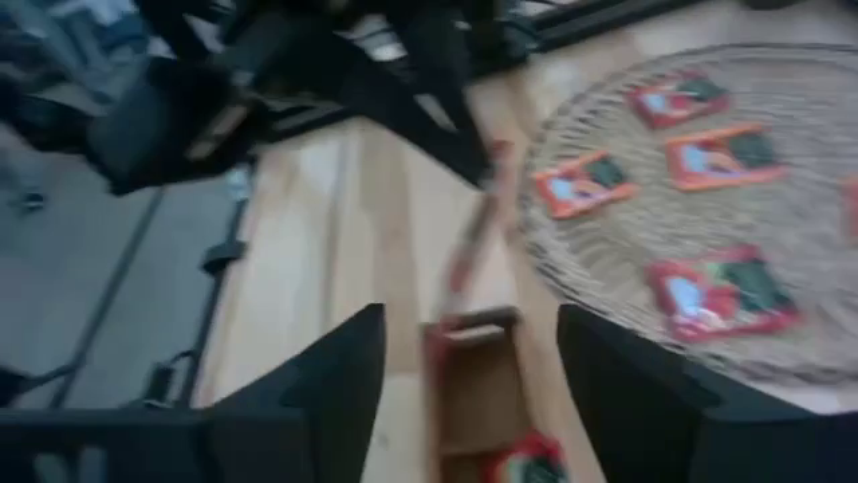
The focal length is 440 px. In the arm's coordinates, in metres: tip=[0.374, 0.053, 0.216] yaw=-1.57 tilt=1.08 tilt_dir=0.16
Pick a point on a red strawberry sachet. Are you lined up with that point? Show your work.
Red strawberry sachet: pixel (721, 299)
Going straight down, the gripper lands: below the image
Gap right in the image ≈ 0.137 m
Gap up in the image ≈ 0.111 m
Image right, in the arm's axes = (cos(yaw), sin(yaw)) = (cos(-1.57), sin(-1.57)) = (0.001, -1.000)
Image up, in the arm's axes = (-sin(yaw), cos(yaw)) = (1.000, 0.001)
Move = gap right × image right + gap up × image up = 0.137 × (0.001, -1.000) + 0.111 × (1.000, 0.001) = (0.111, -0.137) m
New position = tip + move = (0.374, 0.053) + (0.111, -0.137) = (0.485, -0.084) m
Length of the move = √(0.111² + (-0.137)²) = 0.176 m
Lined up (within 0.02 m)? 0.176 ≥ 0.02, so no
